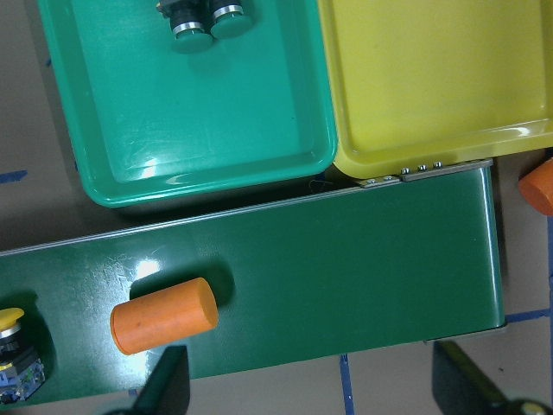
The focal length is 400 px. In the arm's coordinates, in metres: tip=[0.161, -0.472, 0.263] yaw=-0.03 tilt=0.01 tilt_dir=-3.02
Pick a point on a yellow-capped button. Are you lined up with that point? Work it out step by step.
Yellow-capped button: at (10, 316)
Where the gripper would land: (294, 247)
Gap right in the image ≈ -0.250 m
Gap up in the image ≈ -0.054 m
Image right, in the arm's axes = (cos(yaw), sin(yaw)) = (cos(-0.03), sin(-0.03)) = (1.000, -0.030)
Image up, in the arm's axes = (-sin(yaw), cos(yaw)) = (0.030, 1.000)
Move = gap right × image right + gap up × image up = -0.250 × (1.000, -0.030) + (-0.054) × (0.030, 1.000) = (-0.252, -0.046) m
New position = tip + move = (0.161, -0.472) + (-0.252, -0.046) = (-0.091, -0.518) m
Length of the move = √((-0.252)² + (-0.046)²) = 0.256 m
Lined up (within 0.02 m)? 0.256 ≥ 0.02, so no
